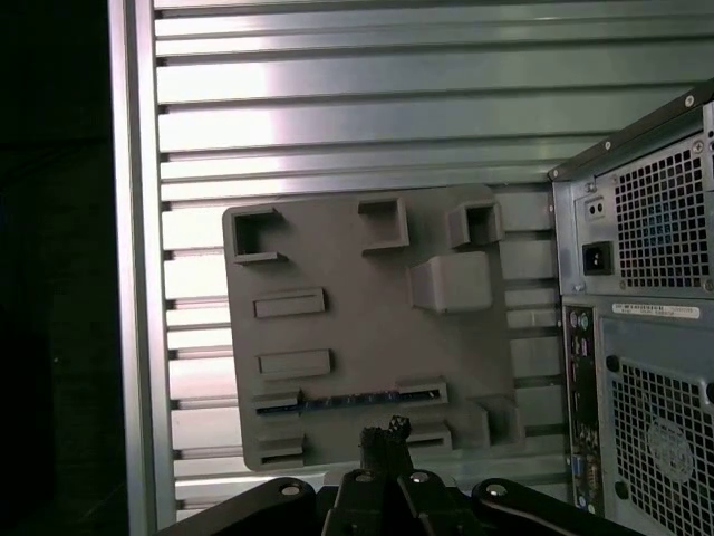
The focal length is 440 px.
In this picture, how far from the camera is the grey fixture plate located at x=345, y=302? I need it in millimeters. 349mm or so.
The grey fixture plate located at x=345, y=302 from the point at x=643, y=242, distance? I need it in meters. roughly 0.206m
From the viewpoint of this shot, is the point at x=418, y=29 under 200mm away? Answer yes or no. No
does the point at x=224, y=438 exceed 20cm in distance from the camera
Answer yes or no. Yes
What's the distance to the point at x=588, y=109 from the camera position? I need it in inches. 14.4in or so.
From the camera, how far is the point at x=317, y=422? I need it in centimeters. 34.5cm or so.
